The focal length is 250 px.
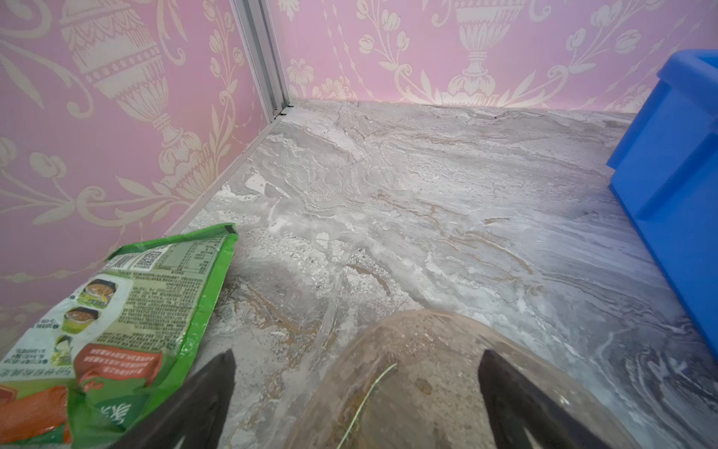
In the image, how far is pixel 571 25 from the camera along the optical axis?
1.001ft

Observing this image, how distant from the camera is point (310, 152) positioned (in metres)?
0.30

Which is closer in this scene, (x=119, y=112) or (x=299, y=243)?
(x=299, y=243)

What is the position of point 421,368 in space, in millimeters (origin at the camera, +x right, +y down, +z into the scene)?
(37, 79, 144)

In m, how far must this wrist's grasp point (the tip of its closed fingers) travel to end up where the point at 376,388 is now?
0.06

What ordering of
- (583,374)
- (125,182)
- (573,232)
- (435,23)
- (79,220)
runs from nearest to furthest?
(583,374) → (573,232) → (79,220) → (125,182) → (435,23)

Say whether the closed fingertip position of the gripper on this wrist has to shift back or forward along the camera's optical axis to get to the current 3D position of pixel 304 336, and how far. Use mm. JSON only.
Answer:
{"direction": "forward", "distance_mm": 67}

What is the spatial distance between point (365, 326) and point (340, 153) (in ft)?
0.64

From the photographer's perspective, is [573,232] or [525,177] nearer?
[573,232]

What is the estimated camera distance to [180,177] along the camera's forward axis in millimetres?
308

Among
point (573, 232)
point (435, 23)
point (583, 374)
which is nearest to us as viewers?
point (583, 374)

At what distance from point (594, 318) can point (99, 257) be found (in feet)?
1.31

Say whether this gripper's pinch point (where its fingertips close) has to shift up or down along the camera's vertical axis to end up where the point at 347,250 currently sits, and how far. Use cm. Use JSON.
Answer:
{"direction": "up", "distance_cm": 2.9}

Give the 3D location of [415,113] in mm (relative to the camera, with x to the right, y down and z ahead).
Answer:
(82, -138, 350)

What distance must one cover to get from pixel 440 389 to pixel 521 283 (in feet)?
0.29

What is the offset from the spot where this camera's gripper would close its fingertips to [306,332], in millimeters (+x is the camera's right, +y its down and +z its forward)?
(-32, 17, 69)

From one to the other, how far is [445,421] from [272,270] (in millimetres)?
143

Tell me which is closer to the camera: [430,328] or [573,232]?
[430,328]

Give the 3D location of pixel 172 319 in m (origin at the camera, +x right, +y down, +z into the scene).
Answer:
(-0.114, 0.058, 0.157)

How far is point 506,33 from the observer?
326mm

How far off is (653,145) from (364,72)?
0.34 m

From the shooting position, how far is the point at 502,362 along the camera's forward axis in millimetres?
82

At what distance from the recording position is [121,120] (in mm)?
241

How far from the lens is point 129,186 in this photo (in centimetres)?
25.5

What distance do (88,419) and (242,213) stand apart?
0.503 ft

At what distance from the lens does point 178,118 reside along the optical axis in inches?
11.70

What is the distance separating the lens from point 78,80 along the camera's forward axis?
20.8cm
